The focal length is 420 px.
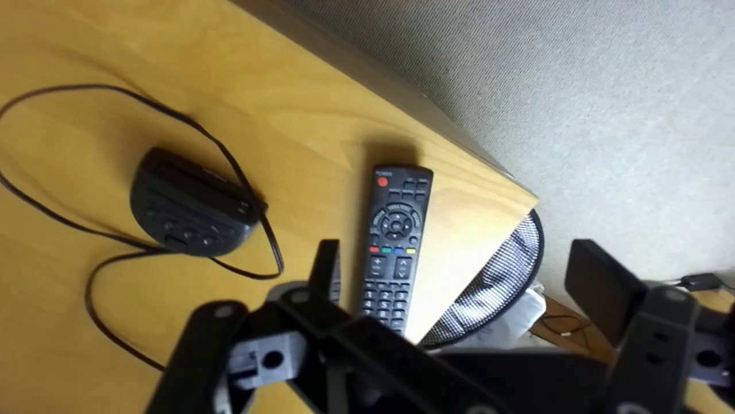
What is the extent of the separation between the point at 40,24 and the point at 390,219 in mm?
289

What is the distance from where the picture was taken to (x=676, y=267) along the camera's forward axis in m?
1.378

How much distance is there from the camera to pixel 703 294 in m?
1.403

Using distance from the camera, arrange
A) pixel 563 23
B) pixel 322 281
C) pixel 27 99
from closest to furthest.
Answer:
1. pixel 322 281
2. pixel 27 99
3. pixel 563 23

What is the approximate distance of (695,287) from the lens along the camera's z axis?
1.396 metres

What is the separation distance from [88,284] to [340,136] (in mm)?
268

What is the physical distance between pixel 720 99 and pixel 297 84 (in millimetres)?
1309

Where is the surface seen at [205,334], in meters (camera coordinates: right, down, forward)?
(-0.039, 0.029, 0.099)

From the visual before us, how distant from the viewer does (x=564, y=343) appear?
1.462 meters

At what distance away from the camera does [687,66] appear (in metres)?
1.098

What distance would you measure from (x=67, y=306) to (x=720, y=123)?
1512 mm

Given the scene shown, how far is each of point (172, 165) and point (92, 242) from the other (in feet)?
0.384

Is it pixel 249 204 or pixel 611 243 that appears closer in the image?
pixel 249 204

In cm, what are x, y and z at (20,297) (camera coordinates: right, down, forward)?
(-31.9, 8.1, 38.5)

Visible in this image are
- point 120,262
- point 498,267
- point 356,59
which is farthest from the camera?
point 498,267

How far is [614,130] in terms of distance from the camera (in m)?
1.159

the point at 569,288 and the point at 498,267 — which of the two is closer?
the point at 569,288

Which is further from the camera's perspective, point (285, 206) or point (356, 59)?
point (356, 59)

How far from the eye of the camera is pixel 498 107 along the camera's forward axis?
110.6 cm

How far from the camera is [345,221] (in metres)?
0.376

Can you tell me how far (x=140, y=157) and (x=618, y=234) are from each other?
1.363 m

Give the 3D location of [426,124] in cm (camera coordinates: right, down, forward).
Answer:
(4.7, -7.1, 35.2)

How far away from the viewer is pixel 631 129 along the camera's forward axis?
1.161m
